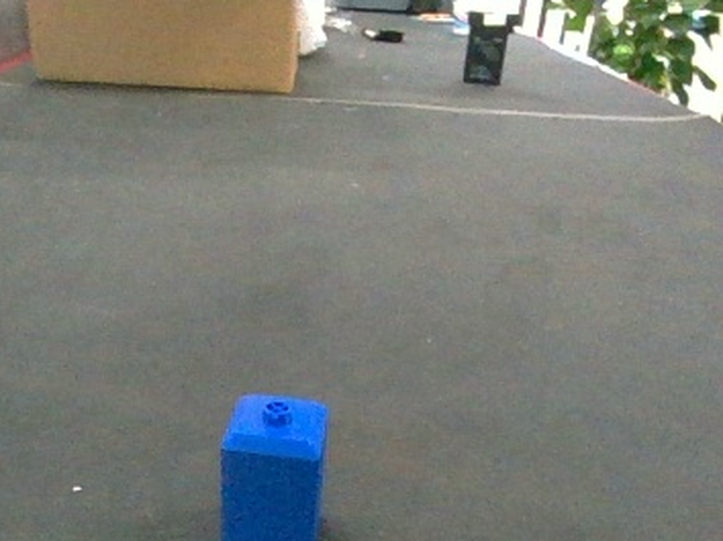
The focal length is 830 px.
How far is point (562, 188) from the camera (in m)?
1.014
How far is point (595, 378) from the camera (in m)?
0.586
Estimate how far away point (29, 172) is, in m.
0.977
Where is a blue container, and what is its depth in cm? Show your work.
Location: (272, 446)
Edge pixels: (221, 477), (320, 485)
Apparent size = √((320 − 221)² + (485 − 477)²) = 99 px
Actual size ≈ 4.6 cm
Distance = focal length × actual size ÷ apparent size = 830 × 4.6 ÷ 99 = 38.6 cm
